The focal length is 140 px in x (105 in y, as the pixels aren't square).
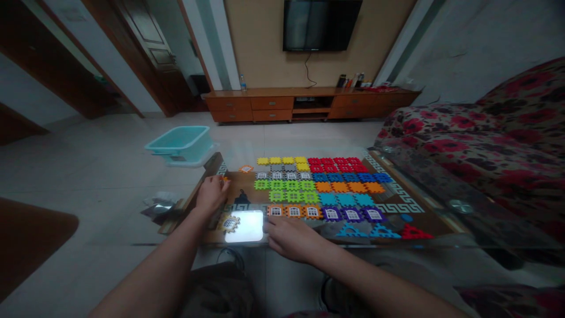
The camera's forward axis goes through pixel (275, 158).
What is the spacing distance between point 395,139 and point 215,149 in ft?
4.179

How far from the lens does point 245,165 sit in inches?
23.67

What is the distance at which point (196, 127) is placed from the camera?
0.673m

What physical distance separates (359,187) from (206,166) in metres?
0.717

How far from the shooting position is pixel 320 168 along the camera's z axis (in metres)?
0.576

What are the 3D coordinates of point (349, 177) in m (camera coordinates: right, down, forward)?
(0.284, 0.099, 0.525)

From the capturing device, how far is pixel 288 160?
24.37 inches

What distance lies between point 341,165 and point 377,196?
0.423 meters

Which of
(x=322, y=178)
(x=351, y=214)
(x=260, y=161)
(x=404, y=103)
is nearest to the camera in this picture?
(x=351, y=214)

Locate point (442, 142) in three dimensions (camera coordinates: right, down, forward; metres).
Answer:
(0.943, -0.116, 0.767)

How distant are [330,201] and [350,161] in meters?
0.283

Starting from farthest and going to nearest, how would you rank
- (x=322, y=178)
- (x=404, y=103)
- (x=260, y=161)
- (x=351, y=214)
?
(x=404, y=103), (x=260, y=161), (x=322, y=178), (x=351, y=214)

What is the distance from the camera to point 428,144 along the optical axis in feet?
2.689

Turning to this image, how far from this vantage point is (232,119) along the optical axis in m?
1.812

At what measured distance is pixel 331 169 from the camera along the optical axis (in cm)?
57.0

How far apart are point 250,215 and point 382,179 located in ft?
2.704

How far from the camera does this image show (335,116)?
190.0 centimetres

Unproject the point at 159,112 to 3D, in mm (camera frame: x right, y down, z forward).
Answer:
(-1893, -997, 2237)

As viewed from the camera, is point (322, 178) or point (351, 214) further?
point (322, 178)

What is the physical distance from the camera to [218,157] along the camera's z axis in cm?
77.8

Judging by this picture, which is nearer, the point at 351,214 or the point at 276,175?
the point at 351,214

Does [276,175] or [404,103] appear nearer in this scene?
[276,175]

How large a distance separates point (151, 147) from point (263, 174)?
44.4 cm
